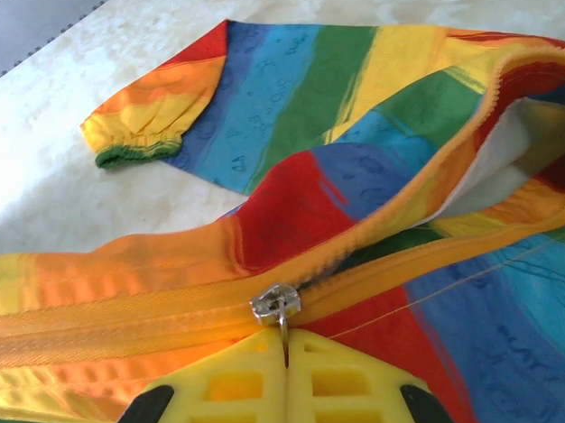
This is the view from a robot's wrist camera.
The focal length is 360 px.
1. how about the sleeve cuff located at [138, 142], is it farther than 70 cm from the camera
no
2. depth of the spot at [522, 32]
No need to be exact.
It's roughly 29 cm from the lens.
3. What's the camera depth reading for the spot at [120, 28]? No need to be exact.
The depth is 44 cm.
4. From this vantage point, how far off is the spot at [409, 21]? No need to be exact.
33 cm or so.
5. How much further away from here is the spot at [48, 93] than the spot at [544, 352]? No need to be exact.
The spot at [48, 93] is 24 cm farther back.
6. Which is nearer in depth, the spot at [444, 291] or the spot at [445, 94]?
The spot at [444, 291], I think.
7. If you stretched a string from the spot at [444, 291] straight to the sleeve cuff located at [138, 142], how long would it be? No need to be exact.
Just about 28 cm.
